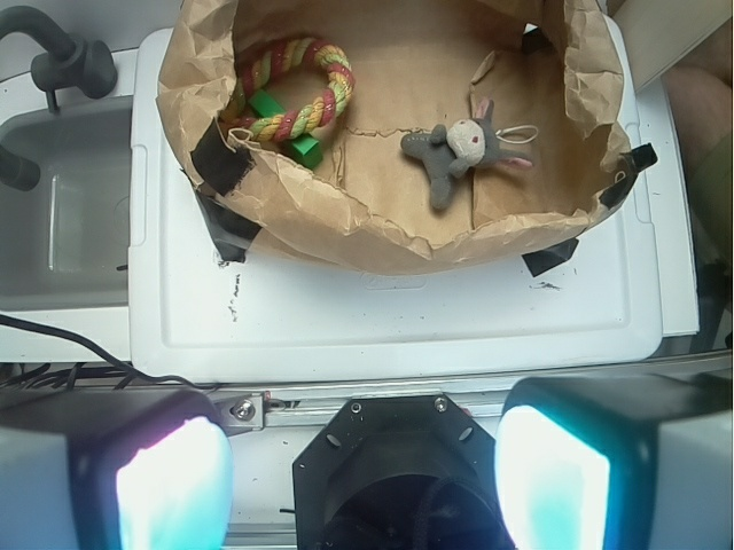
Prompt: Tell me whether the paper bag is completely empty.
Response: No, it has items inside.

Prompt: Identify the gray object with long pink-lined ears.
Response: It is a small stuffed animal toy that looks like a donkey or rabbit.

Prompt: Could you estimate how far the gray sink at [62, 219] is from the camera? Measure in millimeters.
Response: 298

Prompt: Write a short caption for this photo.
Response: Toys in an open paper bag beside a sink

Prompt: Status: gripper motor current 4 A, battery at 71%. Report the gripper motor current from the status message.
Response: 4 A

